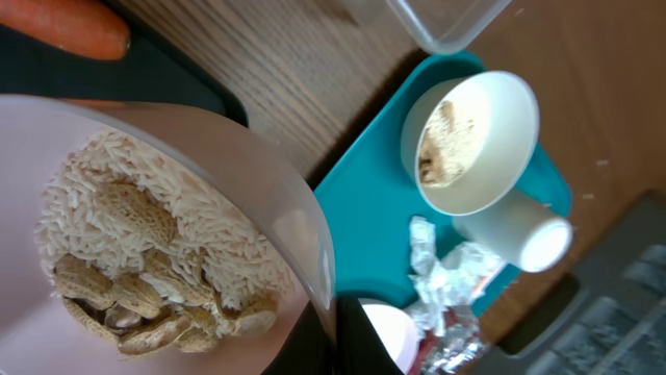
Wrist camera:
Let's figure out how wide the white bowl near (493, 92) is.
To grasp the white bowl near (493, 92), the gripper must open about 4.6 in.
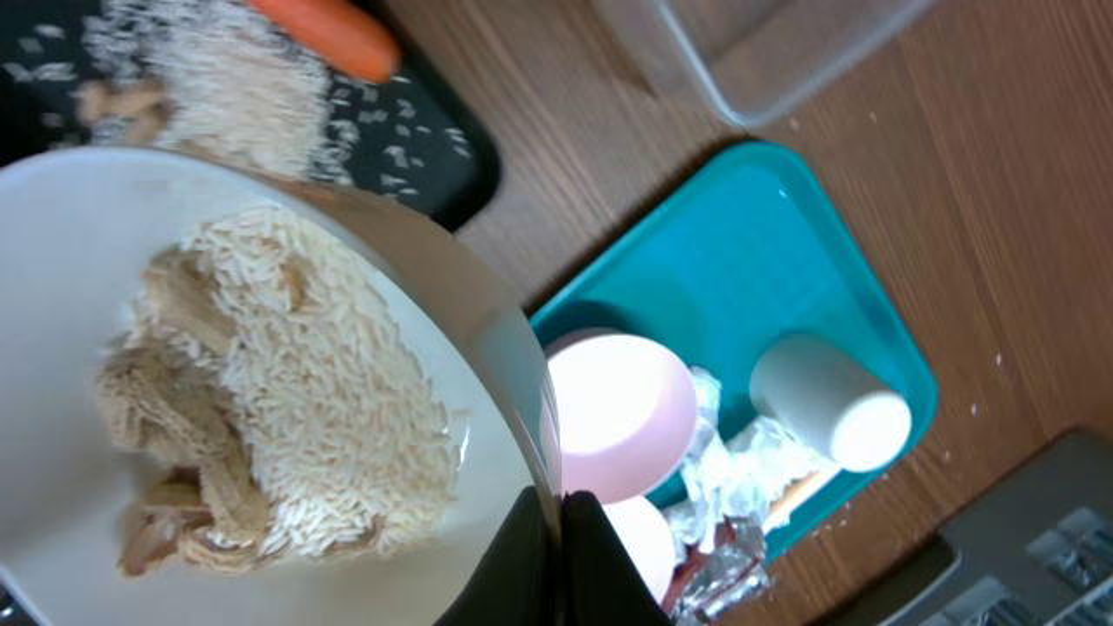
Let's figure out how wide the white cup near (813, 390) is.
To grasp the white cup near (813, 390), the gripper must open about 2.5 in.
